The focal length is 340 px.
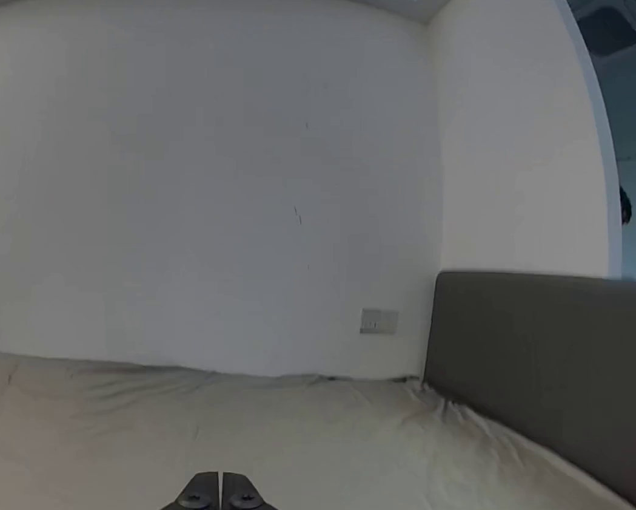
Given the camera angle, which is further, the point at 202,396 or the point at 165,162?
the point at 165,162

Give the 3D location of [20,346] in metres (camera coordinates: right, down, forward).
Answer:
(-1.184, 0.330, 0.986)

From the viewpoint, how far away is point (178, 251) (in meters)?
1.217

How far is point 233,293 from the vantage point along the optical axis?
1269 millimetres

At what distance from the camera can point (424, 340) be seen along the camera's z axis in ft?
4.898

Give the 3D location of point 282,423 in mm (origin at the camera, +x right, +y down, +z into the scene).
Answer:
(-81, 449, 848)

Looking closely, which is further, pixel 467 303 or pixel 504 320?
pixel 467 303

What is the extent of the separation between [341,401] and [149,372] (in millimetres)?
696

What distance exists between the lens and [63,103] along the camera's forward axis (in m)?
1.109

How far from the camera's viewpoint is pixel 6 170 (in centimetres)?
101.5

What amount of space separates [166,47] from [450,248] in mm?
1485

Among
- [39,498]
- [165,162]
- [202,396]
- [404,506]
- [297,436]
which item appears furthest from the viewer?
[165,162]

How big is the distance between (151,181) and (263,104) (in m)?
0.554

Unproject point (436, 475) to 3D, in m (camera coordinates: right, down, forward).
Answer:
(0.299, 0.469, 0.656)

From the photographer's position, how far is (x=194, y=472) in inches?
21.27

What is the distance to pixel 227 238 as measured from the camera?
1.275 meters

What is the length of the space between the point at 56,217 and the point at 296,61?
3.961 ft

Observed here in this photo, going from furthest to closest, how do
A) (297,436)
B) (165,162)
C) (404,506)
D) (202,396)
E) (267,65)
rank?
(267,65)
(165,162)
(202,396)
(297,436)
(404,506)

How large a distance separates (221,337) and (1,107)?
1.459m

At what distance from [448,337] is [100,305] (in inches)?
54.29

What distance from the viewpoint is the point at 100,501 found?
0.375 meters

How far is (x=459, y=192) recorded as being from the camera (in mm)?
1457

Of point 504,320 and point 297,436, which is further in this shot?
point 504,320
